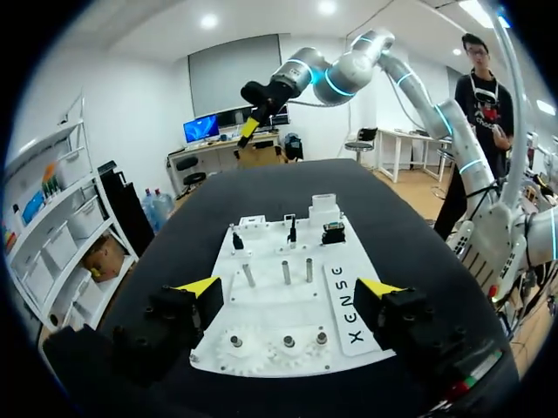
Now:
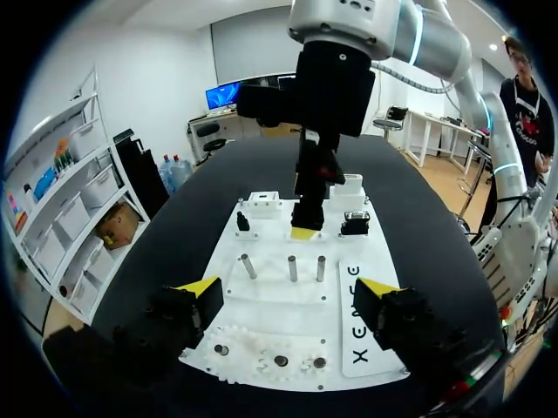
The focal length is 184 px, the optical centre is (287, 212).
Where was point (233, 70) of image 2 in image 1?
[208, 103]
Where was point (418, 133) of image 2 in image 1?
[389, 150]
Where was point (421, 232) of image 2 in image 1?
[393, 234]
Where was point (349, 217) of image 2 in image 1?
[327, 228]
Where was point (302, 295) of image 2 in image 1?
[297, 295]
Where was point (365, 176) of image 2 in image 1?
[338, 194]
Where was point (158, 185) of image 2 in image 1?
[141, 219]
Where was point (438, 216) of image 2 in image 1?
[407, 219]
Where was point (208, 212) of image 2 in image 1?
[203, 238]
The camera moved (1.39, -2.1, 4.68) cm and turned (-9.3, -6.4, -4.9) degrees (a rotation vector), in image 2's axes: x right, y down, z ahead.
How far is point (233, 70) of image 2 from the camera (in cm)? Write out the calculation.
Same point in image 1: (208, 103)
Lens distortion: too large to triangulate
Depth ≈ 238.6 cm
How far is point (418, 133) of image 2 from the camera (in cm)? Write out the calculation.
Same point in image 1: (389, 150)
Lens distortion: too large to triangulate
Depth ≈ 203.9 cm
